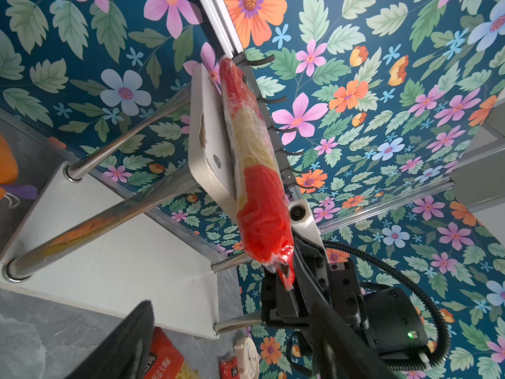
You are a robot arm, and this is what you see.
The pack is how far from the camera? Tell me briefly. 17 cm from the camera.
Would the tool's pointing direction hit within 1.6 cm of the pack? No
